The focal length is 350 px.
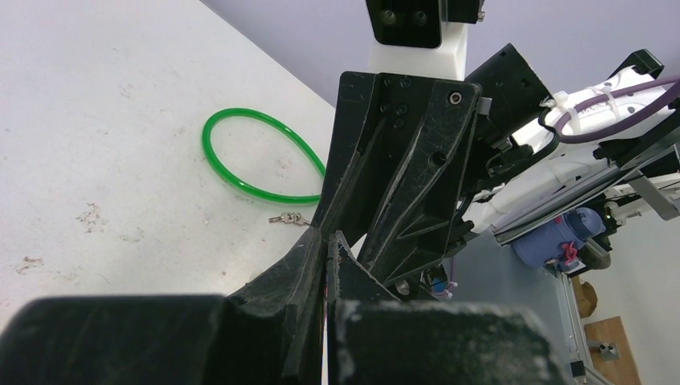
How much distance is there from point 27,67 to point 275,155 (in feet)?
1.126

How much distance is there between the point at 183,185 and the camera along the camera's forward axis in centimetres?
46.9

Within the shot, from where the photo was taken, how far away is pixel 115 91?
0.491m

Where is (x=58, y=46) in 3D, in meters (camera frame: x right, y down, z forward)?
(-0.391, -0.211, 0.480)

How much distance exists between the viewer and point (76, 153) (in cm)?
41.3

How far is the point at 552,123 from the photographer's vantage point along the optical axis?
13.34 inches

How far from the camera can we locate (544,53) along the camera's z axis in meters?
0.635

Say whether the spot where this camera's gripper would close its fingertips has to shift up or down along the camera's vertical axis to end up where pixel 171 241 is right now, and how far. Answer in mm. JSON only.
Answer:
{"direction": "down", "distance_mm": 37}

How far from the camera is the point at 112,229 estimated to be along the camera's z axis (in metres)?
0.388

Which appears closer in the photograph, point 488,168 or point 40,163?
point 488,168

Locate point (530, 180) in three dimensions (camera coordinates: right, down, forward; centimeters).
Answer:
(26.2, -2.2, 47.0)

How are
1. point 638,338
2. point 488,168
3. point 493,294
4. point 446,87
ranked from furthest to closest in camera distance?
point 638,338 → point 493,294 → point 488,168 → point 446,87

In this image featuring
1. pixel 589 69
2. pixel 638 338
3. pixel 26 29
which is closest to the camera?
pixel 26 29

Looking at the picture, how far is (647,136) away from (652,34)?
33.6 centimetres

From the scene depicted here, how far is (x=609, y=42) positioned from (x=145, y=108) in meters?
0.774

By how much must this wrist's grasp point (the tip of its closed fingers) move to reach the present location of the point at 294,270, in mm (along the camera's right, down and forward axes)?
(-7, 4, -53)

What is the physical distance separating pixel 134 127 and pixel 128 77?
0.099 m

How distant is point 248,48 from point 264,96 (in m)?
0.141

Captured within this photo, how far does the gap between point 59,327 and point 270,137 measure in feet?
1.981

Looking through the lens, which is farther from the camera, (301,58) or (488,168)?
(301,58)

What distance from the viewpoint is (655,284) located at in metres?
2.260

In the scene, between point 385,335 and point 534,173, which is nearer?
point 385,335

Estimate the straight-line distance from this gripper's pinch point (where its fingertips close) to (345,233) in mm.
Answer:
41

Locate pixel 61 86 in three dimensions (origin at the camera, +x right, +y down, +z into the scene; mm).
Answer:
(-363, -145, 449)

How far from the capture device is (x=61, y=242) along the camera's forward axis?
0.354 meters

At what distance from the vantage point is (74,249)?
1.174 ft

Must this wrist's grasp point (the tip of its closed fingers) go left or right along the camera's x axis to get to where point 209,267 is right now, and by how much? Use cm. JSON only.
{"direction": "left", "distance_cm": 15.3}
